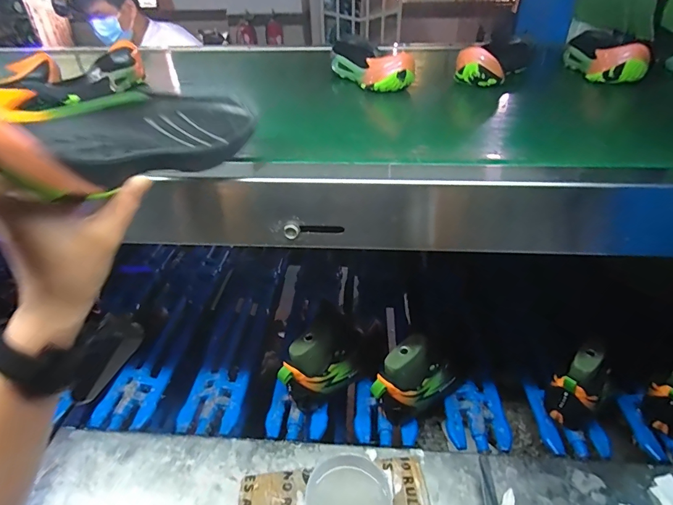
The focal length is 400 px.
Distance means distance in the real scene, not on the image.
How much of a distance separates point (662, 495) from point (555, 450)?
0.13m

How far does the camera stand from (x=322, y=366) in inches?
24.59

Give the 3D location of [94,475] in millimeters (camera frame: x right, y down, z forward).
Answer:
(-328, 303, 543)

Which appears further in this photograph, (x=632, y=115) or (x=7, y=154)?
(x=632, y=115)

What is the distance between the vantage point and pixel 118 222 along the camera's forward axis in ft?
0.94

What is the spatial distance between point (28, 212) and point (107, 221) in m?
0.05

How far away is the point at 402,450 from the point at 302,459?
14.1cm

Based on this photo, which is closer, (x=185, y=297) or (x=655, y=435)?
(x=655, y=435)

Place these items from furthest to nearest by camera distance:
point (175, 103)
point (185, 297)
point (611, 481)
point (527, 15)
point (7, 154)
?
1. point (527, 15)
2. point (185, 297)
3. point (611, 481)
4. point (175, 103)
5. point (7, 154)

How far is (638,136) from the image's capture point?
2.316 ft

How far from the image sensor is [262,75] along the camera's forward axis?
867mm

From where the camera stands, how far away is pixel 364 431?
621mm

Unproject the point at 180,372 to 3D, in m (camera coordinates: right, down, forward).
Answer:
(-0.287, 0.221, 0.739)

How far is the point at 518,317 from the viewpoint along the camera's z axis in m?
0.75

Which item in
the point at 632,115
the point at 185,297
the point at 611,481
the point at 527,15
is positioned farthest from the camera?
the point at 527,15

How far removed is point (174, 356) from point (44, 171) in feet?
1.93

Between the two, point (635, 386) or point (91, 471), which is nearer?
point (91, 471)

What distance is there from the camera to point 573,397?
0.59 m

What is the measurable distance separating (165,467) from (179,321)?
334 millimetres

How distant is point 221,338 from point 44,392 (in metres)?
0.53

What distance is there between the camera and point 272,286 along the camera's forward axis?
91.5 centimetres

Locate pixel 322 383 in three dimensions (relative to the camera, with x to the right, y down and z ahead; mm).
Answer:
(-22, 206, 629)

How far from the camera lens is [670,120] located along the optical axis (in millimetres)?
669
